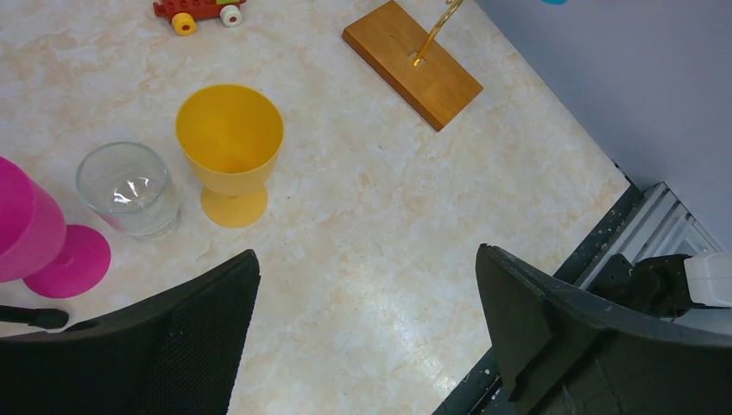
1. Counting pixel rows from the top of the image, which of the pink goblet at [54, 254] or the yellow cup at [230, 127] has the higher row index?
the pink goblet
2. If the yellow cup at [230, 127] were nudged slightly to the right from the camera's view, would the yellow cup at [230, 127] and the pink goblet at [54, 254] end up further apart or closer together?
further apart
3. For someone facing the camera, would it be right to tell them the pink goblet at [54, 254] is on their left compared to the yellow cup at [230, 127]?
no
